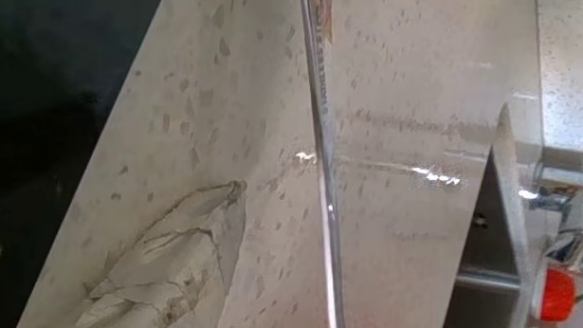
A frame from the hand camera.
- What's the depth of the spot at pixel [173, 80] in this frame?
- approximately 12.9 cm
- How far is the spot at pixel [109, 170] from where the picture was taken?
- approximately 11.5 cm
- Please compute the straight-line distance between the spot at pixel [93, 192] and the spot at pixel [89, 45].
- approximately 2.4 cm
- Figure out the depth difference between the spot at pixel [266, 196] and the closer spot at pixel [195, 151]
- approximately 2.9 cm
